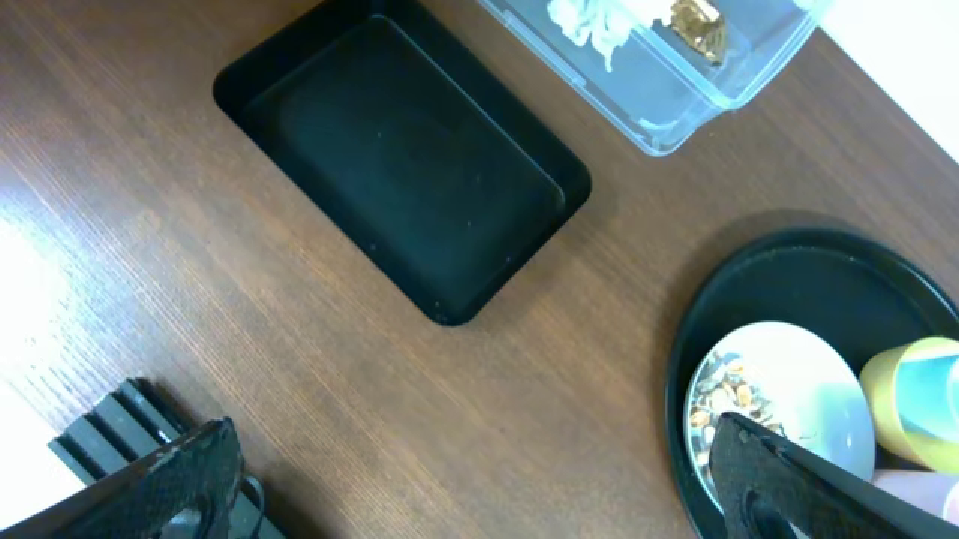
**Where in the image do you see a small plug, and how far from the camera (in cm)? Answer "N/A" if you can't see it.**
N/A

